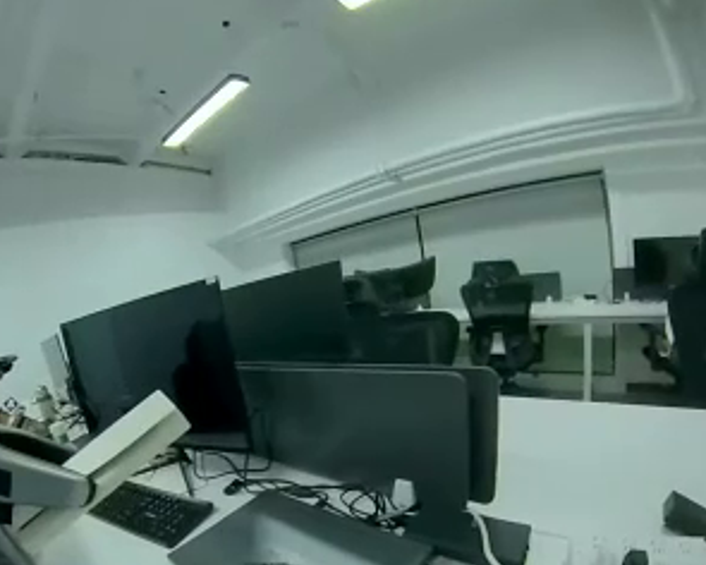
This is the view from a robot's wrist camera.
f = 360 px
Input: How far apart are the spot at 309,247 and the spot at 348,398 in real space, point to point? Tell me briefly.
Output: Best guess: 434.9 cm.
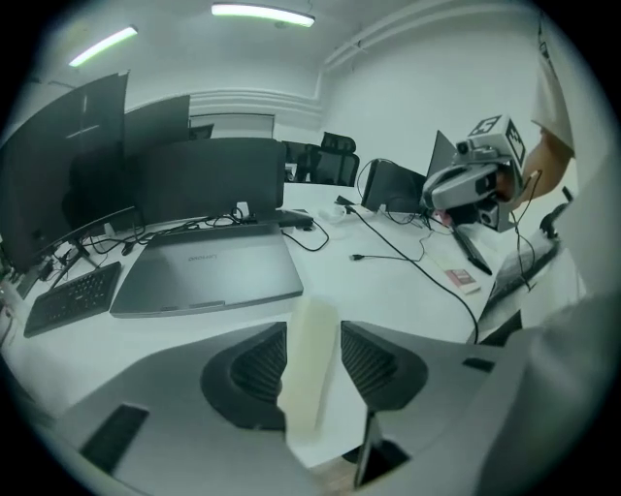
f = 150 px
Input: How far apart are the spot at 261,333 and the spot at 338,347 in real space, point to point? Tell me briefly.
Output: Best guess: 14.7 cm.
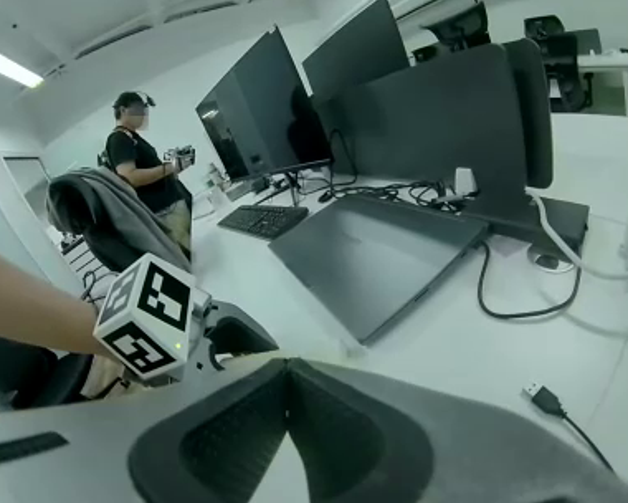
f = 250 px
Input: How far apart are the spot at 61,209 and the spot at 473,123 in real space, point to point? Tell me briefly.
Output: Best guess: 90.7 cm.
